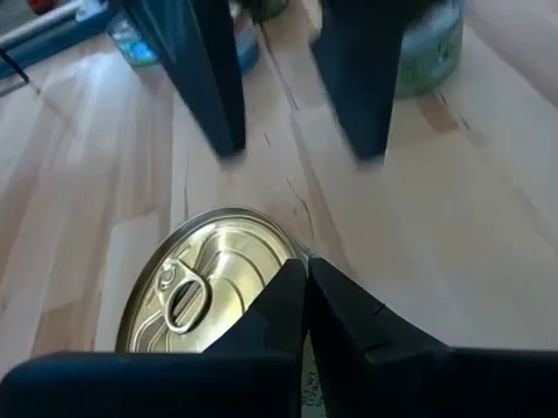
Operator: How far is the spot at pixel (74, 300) from me, looking through this camera?
Robot: about 21.9 cm
Operator: What's the range from the camera to the spot at pixel (81, 84)?
Robot: about 40.2 cm
Operator: What is the direct line distance between the spot at pixel (74, 300) and the spot at pixel (479, 49)?
Robot: about 29.0 cm
Operator: In terms of depth, which comes first from the camera: the spot at pixel (479, 49) or the spot at pixel (398, 208)?
Robot: the spot at pixel (398, 208)
Operator: What is the distance between the spot at pixel (398, 208) and the spot at pixel (143, 323), measured point to point?
Robot: about 12.7 cm
Operator: What's the camera depth reading for the spot at pixel (191, 127)?
Robot: about 28.7 cm
